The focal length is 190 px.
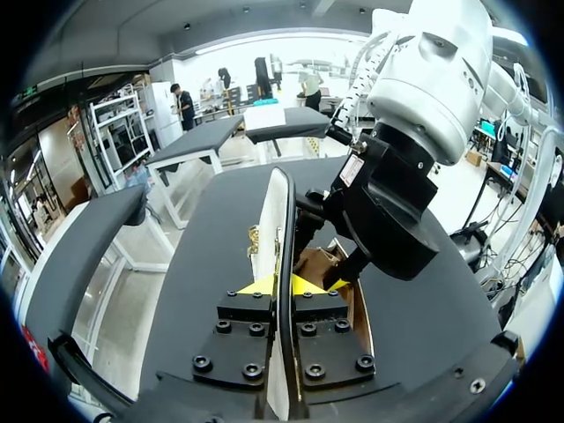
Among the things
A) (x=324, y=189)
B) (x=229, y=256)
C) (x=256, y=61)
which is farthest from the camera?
(x=256, y=61)

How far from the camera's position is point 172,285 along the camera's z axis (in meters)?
0.337

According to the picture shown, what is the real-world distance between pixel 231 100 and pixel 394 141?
228.34 inches

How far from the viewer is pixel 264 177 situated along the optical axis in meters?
0.684

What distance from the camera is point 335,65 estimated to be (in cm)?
110.9

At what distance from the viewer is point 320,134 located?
1.422 metres

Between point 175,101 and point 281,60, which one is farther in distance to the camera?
point 175,101

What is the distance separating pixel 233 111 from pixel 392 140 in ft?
18.337

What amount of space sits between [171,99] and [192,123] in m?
1.185

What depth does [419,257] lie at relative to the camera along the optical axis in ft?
0.300

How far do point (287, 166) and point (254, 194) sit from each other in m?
0.217

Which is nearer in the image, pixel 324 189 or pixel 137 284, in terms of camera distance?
pixel 324 189

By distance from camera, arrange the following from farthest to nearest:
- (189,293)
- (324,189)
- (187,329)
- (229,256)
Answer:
1. (324,189)
2. (229,256)
3. (189,293)
4. (187,329)

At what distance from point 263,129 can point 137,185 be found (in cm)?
101.5

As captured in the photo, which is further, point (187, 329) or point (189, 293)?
point (189, 293)

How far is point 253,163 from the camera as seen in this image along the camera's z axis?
294.6cm

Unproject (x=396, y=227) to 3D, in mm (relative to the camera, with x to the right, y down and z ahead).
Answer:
(65, 10, 92)

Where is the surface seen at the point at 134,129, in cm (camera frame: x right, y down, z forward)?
(-324.4, -176.2, 286.6)

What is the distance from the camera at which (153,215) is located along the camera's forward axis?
0.952 metres

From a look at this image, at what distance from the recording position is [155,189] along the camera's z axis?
2.739m

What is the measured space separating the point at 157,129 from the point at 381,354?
5148 millimetres

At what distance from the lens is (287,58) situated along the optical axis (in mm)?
1152

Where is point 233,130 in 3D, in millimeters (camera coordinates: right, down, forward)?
(-494, -804, 1735)
